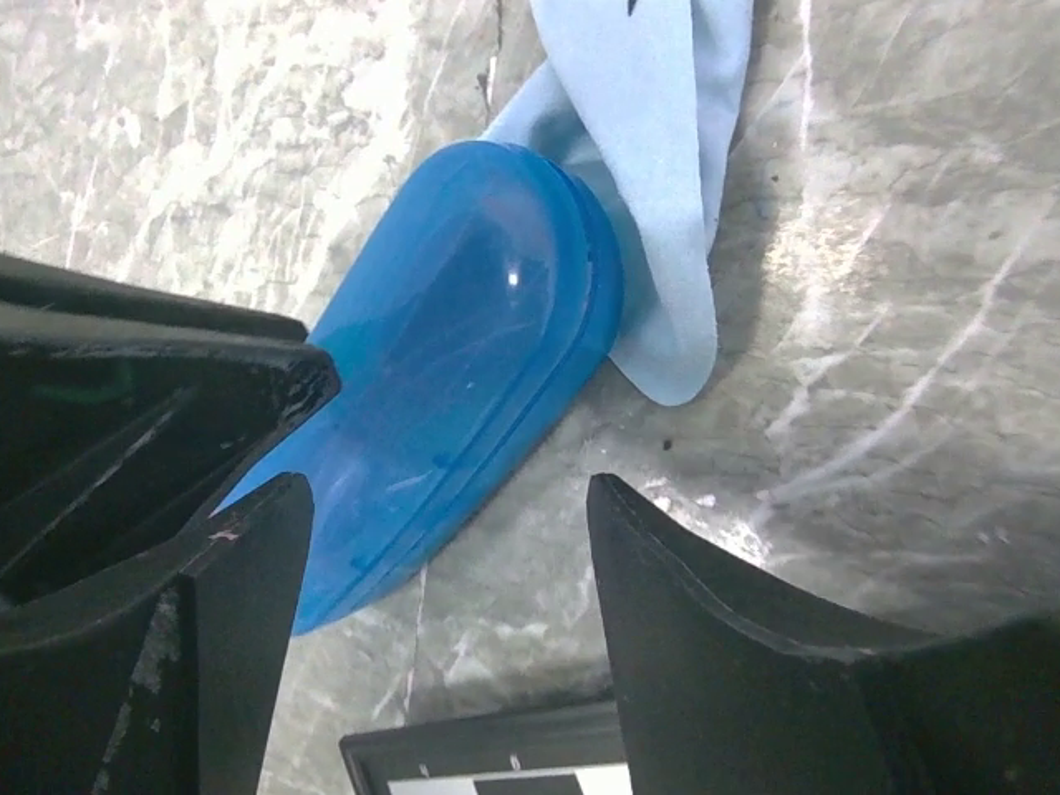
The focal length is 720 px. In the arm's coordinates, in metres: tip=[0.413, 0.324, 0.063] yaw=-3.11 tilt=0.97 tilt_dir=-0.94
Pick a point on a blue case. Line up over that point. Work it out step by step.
Blue case: pixel (471, 318)
Where the gripper would land: (546, 455)
Gap right in the image ≈ -0.005 m
Gap up in the image ≈ 0.034 m
Image right, in the arm's axes = (cos(yaw), sin(yaw)) = (cos(-3.11), sin(-3.11)) = (-1.000, -0.032)
Image up, in the arm's axes = (-sin(yaw), cos(yaw)) = (0.032, -1.000)
Move = gap right × image right + gap up × image up = -0.005 × (-1.000, -0.032) + 0.034 × (0.032, -1.000) = (0.006, -0.034) m
Target = tip + move = (0.413, 0.324) + (0.006, -0.034) = (0.419, 0.290) m
Length of the move = √(0.006² + (-0.034)²) = 0.035 m
Lined up before moving (within 0.02 m)? 0.035 ≥ 0.02, so no
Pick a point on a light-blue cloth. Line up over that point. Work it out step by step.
Light-blue cloth: pixel (621, 111)
Where the gripper would land: (546, 455)
Gap right in the image ≈ 0.025 m
Gap up in the image ≈ 0.075 m
Image right, in the arm's axes = (cos(yaw), sin(yaw)) = (cos(-3.11), sin(-3.11)) = (-1.000, -0.032)
Image up, in the arm's axes = (-sin(yaw), cos(yaw)) = (0.032, -1.000)
Move = gap right × image right + gap up × image up = 0.025 × (-1.000, -0.032) + 0.075 × (0.032, -1.000) = (-0.023, -0.076) m
Target = tip + move = (0.413, 0.324) + (-0.023, -0.076) = (0.390, 0.248) m
Length of the move = √((-0.023)² + (-0.076)²) = 0.079 m
Lined up before moving (within 0.02 m)? 0.079 ≥ 0.02, so no
